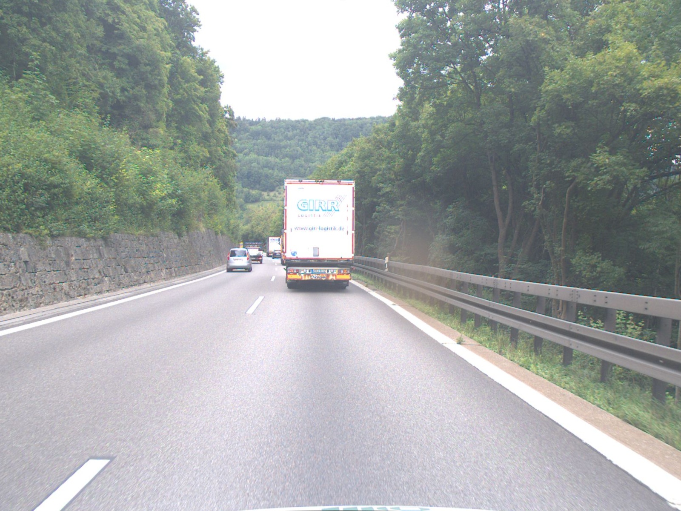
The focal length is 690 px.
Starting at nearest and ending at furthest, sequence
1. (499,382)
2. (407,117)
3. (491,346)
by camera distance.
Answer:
(499,382)
(491,346)
(407,117)

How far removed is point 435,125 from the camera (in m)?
32.0

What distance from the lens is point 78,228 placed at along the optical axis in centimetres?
2117

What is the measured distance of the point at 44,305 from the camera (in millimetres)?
16852

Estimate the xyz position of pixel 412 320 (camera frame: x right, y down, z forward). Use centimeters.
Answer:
(168, 144, 1616)

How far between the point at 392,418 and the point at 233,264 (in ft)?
135

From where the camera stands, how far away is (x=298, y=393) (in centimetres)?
738

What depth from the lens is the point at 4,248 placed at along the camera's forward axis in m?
15.4

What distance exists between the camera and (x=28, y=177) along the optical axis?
17086 mm

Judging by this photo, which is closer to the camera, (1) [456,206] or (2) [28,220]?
(2) [28,220]

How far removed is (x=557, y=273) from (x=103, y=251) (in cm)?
1553

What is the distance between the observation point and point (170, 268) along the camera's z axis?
1343 inches

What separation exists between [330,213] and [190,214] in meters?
20.9

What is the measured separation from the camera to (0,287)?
48.5 ft

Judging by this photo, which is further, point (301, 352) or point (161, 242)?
point (161, 242)

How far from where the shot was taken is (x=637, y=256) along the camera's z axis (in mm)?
22847

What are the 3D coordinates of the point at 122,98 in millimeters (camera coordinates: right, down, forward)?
(-17636, -12086, 55544)

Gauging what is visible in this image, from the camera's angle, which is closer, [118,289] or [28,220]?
[28,220]

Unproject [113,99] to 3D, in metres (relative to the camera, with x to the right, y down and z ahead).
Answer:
(-16.71, -10.92, 50.40)

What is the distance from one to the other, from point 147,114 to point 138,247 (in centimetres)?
3055

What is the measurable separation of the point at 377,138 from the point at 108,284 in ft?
124

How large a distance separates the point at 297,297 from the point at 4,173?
9.57 meters

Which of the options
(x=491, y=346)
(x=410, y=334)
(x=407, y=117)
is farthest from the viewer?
(x=407, y=117)
